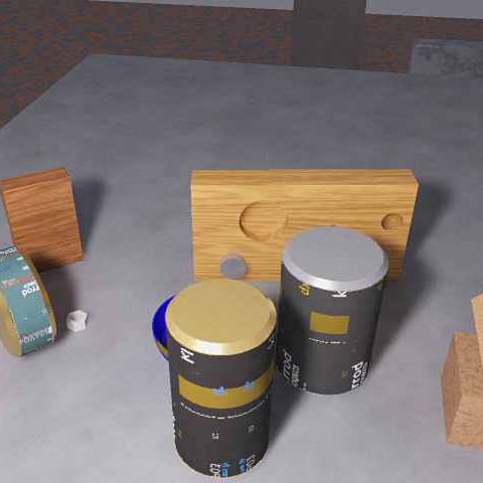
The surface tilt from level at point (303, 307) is 90°.
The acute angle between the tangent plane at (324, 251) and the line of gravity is 90°.
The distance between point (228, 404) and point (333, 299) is 10.1 cm.
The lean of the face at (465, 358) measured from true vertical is 90°.
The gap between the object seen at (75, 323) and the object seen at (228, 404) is 13.1 cm.
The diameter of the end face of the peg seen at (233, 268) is 2.4 cm.
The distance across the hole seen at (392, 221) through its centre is 1.9 cm.
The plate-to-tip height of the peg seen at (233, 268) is 0.9 cm.
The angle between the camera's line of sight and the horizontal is 35°.
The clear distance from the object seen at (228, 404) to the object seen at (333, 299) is 3.9 cm.
